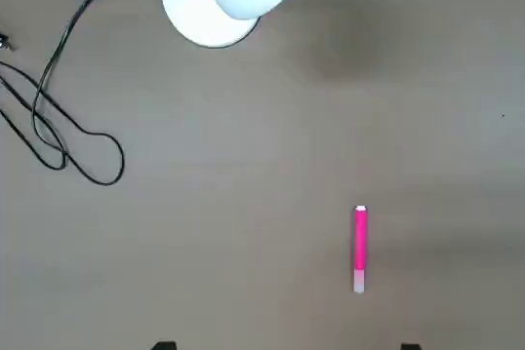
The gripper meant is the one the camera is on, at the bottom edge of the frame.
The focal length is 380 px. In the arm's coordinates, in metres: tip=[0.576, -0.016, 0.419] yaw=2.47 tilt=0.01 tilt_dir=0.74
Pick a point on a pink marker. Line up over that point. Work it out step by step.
Pink marker: at (360, 211)
Going straight down, the gripper lands at: (310, 222)
Gap right in the picture ≈ 0.073 m
Gap up in the picture ≈ 0.017 m
Picture right, in the arm's axes = (cos(yaw), sin(yaw)) = (cos(2.47), sin(2.47)) = (-0.783, 0.622)
Picture up, in the arm's axes = (-sin(yaw), cos(yaw)) = (-0.622, -0.783)
Move = gap right × picture right + gap up × picture up = 0.073 × (-0.783, 0.622) + 0.017 × (-0.622, -0.783) = (-0.068, 0.032) m
New position = tip + move = (0.576, -0.016) + (-0.068, 0.032) = (0.508, 0.016) m
Length of the move = √((-0.068)² + 0.032²) = 0.075 m
Lined up before moving (within 0.02 m)? 0.075 ≥ 0.02, so no
